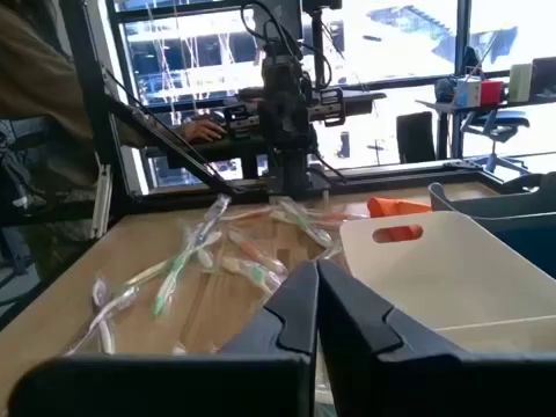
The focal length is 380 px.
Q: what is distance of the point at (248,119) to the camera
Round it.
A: 0.58 m.
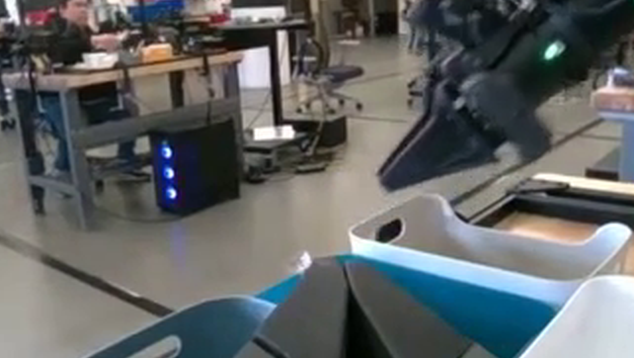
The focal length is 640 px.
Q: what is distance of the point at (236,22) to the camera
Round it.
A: 4.24 m.
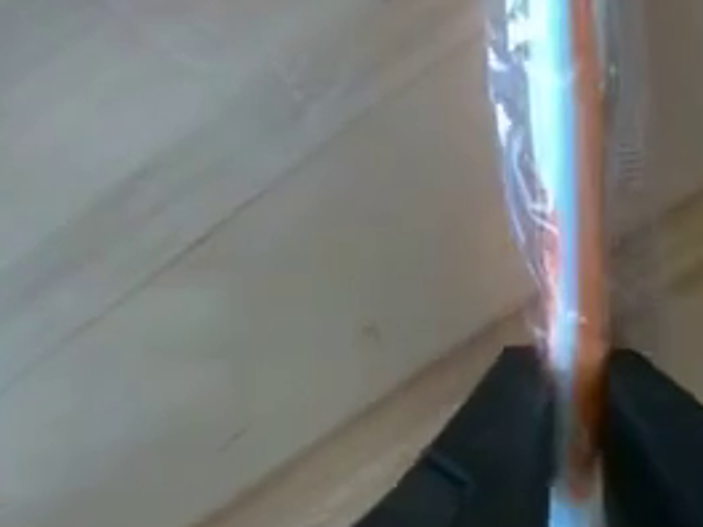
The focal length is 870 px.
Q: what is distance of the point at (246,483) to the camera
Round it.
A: 0.10 m.
